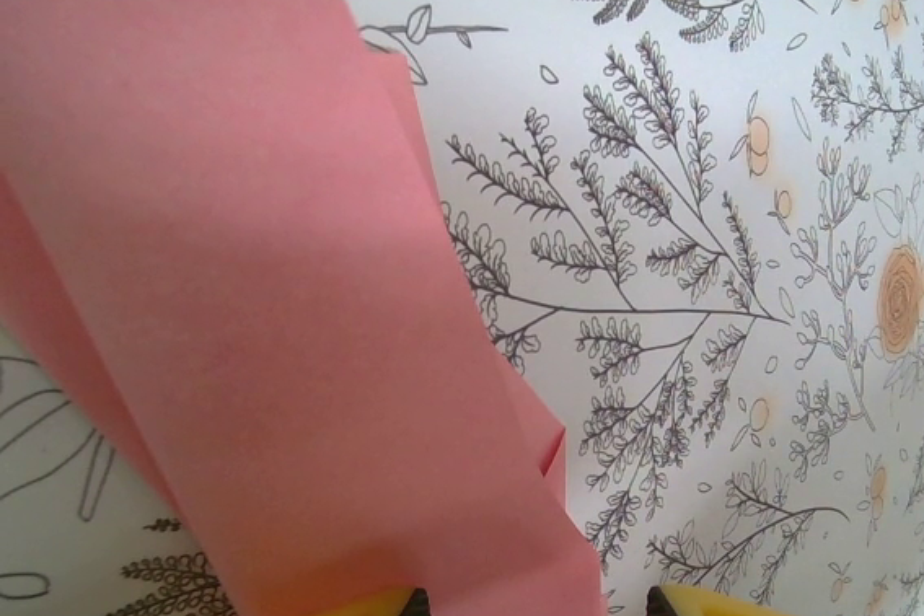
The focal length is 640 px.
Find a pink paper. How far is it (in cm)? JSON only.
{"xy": [246, 315], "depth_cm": 7.7}
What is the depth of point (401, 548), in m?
0.095
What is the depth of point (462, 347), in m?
0.094
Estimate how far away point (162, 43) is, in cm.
6.8
